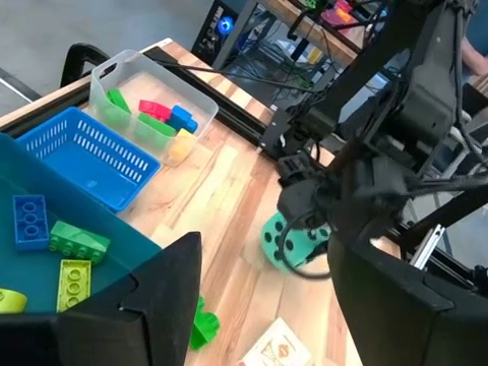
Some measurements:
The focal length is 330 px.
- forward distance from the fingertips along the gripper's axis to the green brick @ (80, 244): 0.234 metres
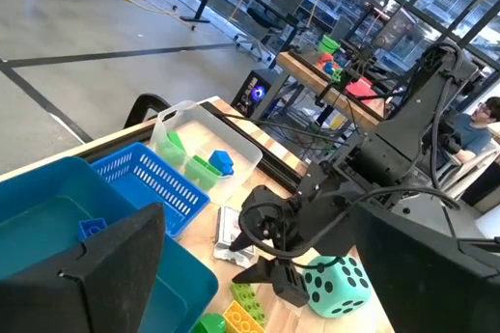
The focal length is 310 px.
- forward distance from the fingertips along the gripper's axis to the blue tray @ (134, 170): 0.389 metres
